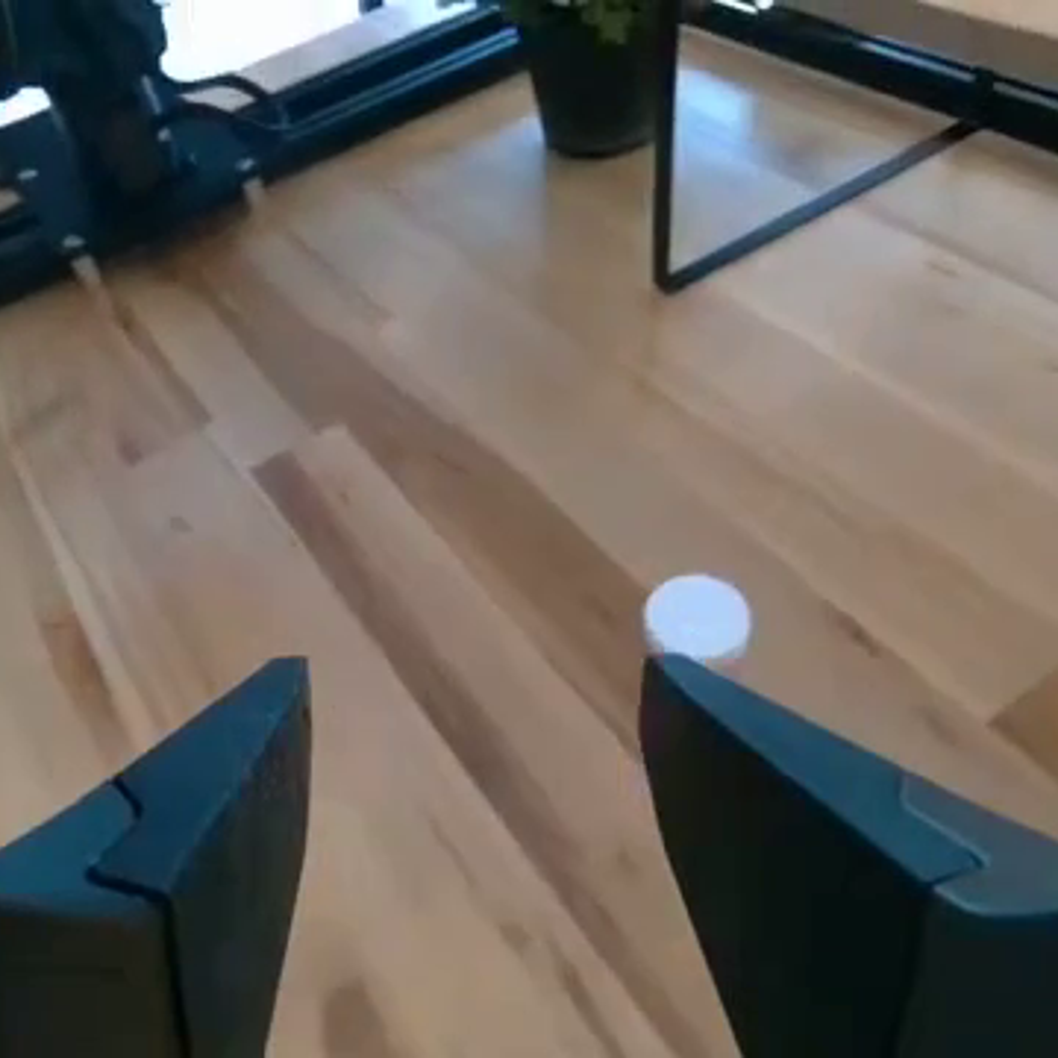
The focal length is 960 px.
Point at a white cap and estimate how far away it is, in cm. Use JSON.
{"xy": [697, 621], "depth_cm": 24.5}
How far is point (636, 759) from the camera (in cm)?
28.9
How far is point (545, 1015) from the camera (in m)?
0.25
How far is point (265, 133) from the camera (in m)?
0.57
